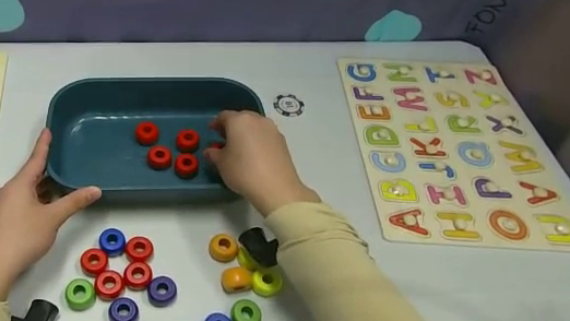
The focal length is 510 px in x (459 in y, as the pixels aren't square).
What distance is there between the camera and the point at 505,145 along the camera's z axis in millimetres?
721

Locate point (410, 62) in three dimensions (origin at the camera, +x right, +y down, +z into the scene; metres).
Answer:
(0.173, -0.157, 0.777)

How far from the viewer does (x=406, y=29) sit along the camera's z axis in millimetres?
794

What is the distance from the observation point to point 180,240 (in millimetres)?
547

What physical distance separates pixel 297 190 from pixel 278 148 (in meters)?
0.053

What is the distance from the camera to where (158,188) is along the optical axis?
1.871 ft

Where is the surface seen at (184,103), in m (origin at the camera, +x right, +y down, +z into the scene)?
(-0.126, -0.080, 0.648)

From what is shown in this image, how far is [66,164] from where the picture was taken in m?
0.551

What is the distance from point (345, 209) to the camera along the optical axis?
0.613 metres

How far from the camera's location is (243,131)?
0.497 meters

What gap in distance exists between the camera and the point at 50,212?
1.458 ft

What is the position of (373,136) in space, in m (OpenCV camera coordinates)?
(0.106, -0.036, 0.682)

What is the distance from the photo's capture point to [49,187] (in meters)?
0.531
